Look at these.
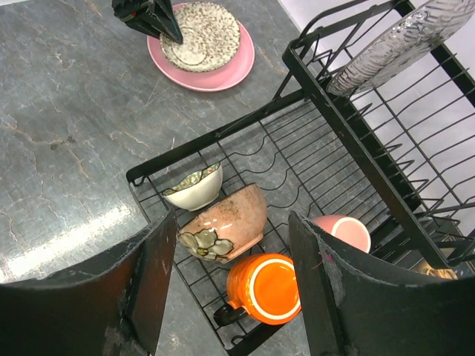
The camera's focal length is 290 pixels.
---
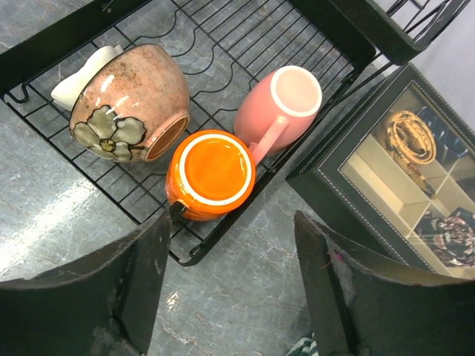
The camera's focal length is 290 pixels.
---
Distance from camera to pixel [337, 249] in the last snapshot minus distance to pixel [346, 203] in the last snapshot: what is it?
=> -25.1 centimetres.
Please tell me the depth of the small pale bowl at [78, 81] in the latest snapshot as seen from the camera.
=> 28.8 centimetres.
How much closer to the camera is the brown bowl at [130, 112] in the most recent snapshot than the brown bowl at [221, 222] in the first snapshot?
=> 8.8 centimetres.
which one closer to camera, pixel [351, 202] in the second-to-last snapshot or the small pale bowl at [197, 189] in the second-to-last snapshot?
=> The small pale bowl at [197, 189] in the second-to-last snapshot.
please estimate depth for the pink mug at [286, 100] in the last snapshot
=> 29.2 centimetres.
